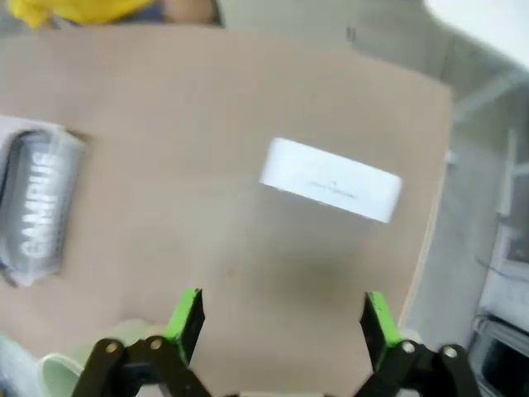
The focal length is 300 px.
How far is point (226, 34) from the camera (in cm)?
36.9
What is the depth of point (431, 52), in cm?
116.5
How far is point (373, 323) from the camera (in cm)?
11.8
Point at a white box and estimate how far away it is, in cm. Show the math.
Location: (331, 179)
Opposite edges: (324, 203), (339, 155)
Size in the image = sqrt((339 - 324)^2 + (203 - 155)^2) = 50 px
Real size ≈ 4.8 cm
Depth = focal length * real size / size in the image = 300 * 4.8 / 50 = 28.8 cm
